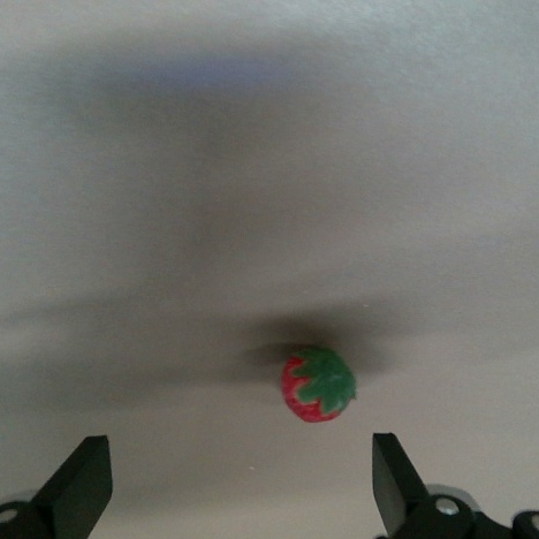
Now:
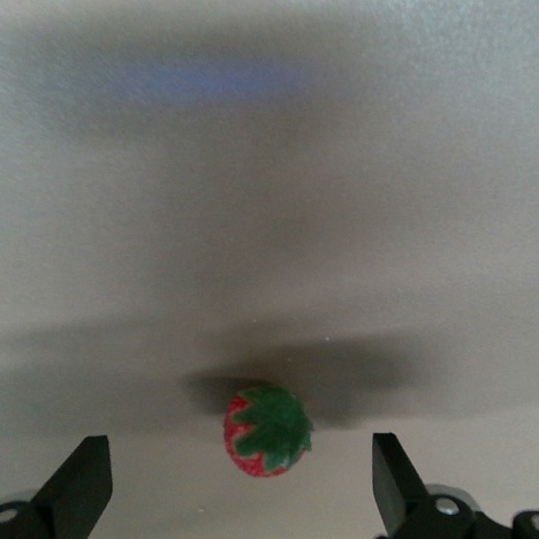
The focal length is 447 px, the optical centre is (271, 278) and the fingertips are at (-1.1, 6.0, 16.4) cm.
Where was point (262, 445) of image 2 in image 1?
[319, 393]
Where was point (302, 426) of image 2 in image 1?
[350, 377]
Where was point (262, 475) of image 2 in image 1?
[317, 419]
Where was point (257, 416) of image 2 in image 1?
[313, 370]
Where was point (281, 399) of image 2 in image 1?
[331, 356]
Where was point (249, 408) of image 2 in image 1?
[306, 364]
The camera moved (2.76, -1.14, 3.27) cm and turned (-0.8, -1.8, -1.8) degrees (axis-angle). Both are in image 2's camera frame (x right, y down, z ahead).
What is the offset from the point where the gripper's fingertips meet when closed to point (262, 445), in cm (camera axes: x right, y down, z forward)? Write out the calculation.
In image 1: (319, 393)
Lens distortion: small
Without the rotation = (319, 393) rotated by (0.8, 1.8, 1.8) degrees = (330, 388)
Disparity in x = 330 − 262 = 68 px
Pixels from centre = 330 − 271 = 59 px
Depth = (focal length × move right − pixels from centre × move ahead) / disparity = (447 × 2.76 − 59 × 3.27) / 68 = (1233.72 − 192.93) / 68 = 1040.79 / 68 = 15.3 cm
Right of the camera = (x − centre x) × depth / focal length = (262 − 271) × 15.3 / 447 = -0.3 cm
Down from the camera = (y − centre y) × depth / focal length = (445 − 278) × 15.3 / 447 = 5.7 cm
From the fingertips = (right, down, depth) − fingertips = (-0.3, 5.7, 15.3) − (-1.1, 6.0, 16.4) = (0.8, -0.3, -1.1) cm
Would closing now pinch that exact spot? yes
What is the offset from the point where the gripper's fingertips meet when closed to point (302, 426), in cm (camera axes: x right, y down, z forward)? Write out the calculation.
In image 1: (350, 377)
Lens distortion: small
Without the rotation = (350, 377) rotated by (0.8, 1.8, 1.8) degrees = (361, 374)
Disparity in x = 361 − 302 = 59 px
Pixels from centre = 361 − 271 = 90 px
Depth = (focal length × move right − pixels from centre × move ahead) / disparity = (447 × 2.76 − 90 × 3.27) / 59 = (1233.72 − 294.3) / 59 = 939.42 / 59 = 15.9 cm
Right of the camera = (x − centre x) × depth / focal length = (302 − 271) × 15.9 / 447 = 1.1 cm
Down from the camera = (y − centre y) × depth / focal length = (426 − 278) × 15.9 / 447 = 5.3 cm
From the fingertips = (right, down, depth) − fingertips = (1.1, 5.3, 15.9) − (-1.1, 6.0, 16.4) = (2.2, -0.7, -0.5) cm
Would closing now pinch that exact spot? maybe
